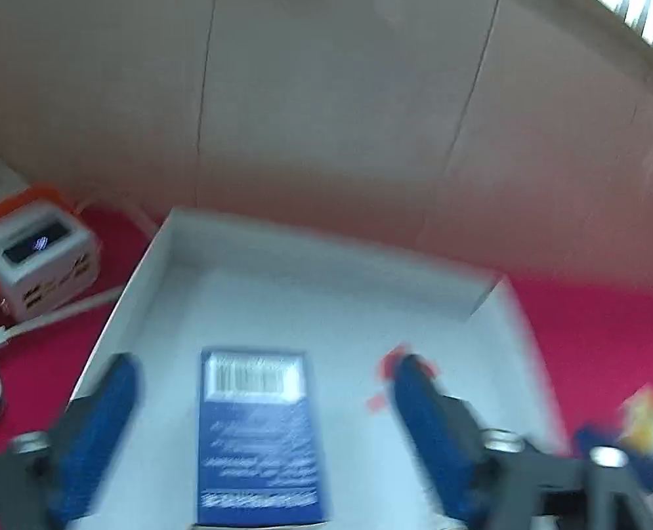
[INFO] orange-edged charger block (x, y): (33, 243)
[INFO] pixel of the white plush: no white plush in this image
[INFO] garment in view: no
[INFO] camera range to the spot at (294, 332) (cm): 27
